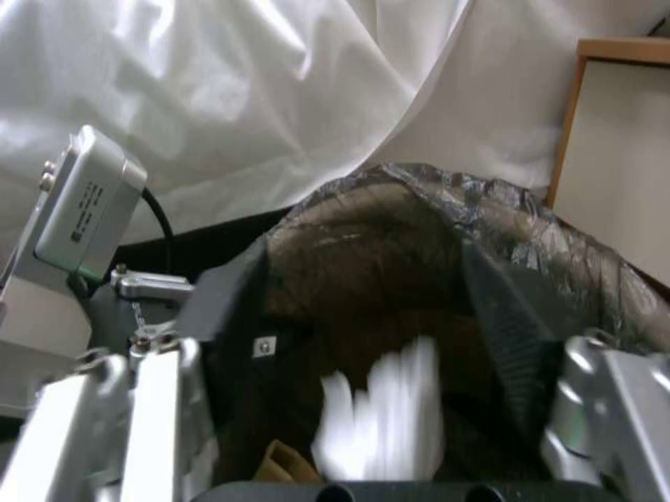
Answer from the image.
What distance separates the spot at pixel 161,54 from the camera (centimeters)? 27.6cm
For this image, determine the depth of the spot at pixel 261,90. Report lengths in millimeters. 289mm
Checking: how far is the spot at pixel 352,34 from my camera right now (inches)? 10.9in
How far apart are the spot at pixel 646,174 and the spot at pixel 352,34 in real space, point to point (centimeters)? 30.1cm
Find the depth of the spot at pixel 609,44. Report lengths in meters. 0.337m
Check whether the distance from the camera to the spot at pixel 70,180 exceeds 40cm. no
